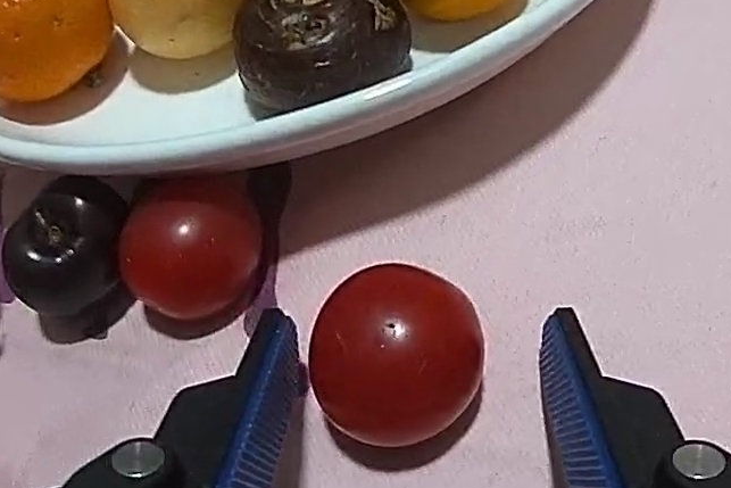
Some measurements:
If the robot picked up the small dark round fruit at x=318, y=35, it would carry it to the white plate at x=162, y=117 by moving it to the left in the frame.
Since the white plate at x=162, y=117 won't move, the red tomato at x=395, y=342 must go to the left in the image to meet it.
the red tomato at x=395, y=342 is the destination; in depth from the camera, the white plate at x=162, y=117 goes closer
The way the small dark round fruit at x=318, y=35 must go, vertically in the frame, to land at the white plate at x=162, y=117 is down.
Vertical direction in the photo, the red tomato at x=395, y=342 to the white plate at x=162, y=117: up.
